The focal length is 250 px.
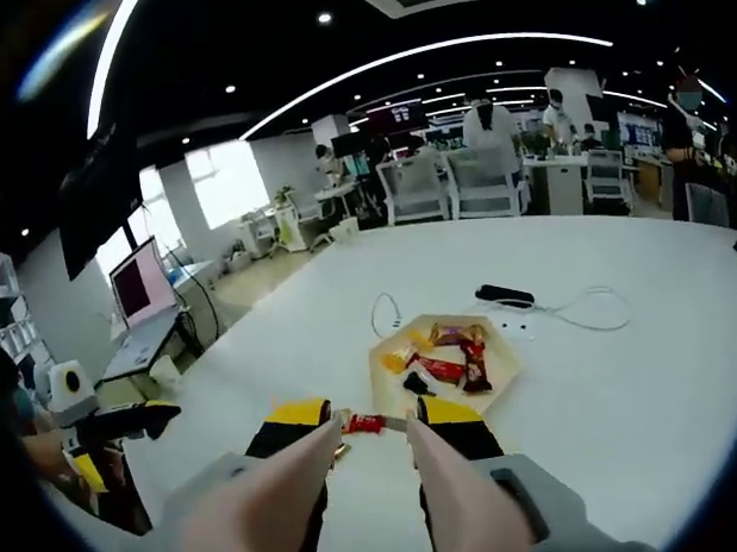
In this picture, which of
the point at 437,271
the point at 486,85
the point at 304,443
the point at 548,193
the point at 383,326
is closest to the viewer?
the point at 304,443

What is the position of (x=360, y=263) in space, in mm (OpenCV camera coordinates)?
(-26, -39, 784)

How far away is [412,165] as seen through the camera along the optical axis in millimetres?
1826

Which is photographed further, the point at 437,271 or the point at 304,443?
the point at 437,271

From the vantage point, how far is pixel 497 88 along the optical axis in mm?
4115

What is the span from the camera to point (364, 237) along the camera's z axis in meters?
1.021

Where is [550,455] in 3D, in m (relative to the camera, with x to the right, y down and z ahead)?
(0.195, 0.192, 0.163)

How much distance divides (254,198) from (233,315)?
133.54 inches

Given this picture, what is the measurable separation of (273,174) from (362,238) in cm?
531.6

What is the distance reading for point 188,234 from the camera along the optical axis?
383.0cm

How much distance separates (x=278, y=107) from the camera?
12.206 feet

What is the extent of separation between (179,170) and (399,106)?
13.706 ft

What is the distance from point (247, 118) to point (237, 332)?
4.707 m

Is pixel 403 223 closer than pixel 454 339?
No

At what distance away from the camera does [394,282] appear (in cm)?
61.2

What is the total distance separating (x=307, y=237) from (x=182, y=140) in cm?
289.8

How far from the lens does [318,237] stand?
3.946 m

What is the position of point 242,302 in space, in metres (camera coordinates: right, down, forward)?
(-1.578, 0.326, 2.855)

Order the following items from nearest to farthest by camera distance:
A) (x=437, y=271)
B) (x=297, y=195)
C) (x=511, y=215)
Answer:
(x=437, y=271) → (x=511, y=215) → (x=297, y=195)

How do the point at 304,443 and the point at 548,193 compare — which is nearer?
the point at 304,443

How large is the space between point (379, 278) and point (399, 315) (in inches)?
7.30

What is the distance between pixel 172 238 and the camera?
3.533 meters

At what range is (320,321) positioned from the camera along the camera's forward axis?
55.2cm
